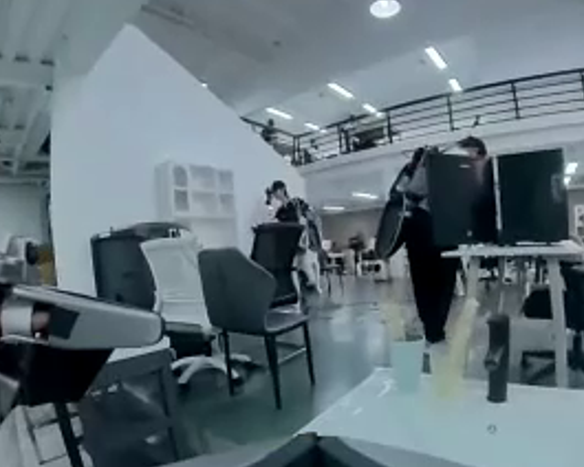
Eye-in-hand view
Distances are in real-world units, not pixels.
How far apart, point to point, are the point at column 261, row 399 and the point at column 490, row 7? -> 22.5 ft
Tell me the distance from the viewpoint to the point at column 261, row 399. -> 5.3 ft
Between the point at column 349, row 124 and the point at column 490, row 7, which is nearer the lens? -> the point at column 490, row 7
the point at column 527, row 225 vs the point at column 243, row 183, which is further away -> the point at column 243, row 183
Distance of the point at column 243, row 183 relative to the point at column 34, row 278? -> 14.1 ft
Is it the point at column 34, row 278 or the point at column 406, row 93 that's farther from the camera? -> the point at column 406, row 93
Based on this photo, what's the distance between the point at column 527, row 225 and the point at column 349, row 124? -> 20.2 ft
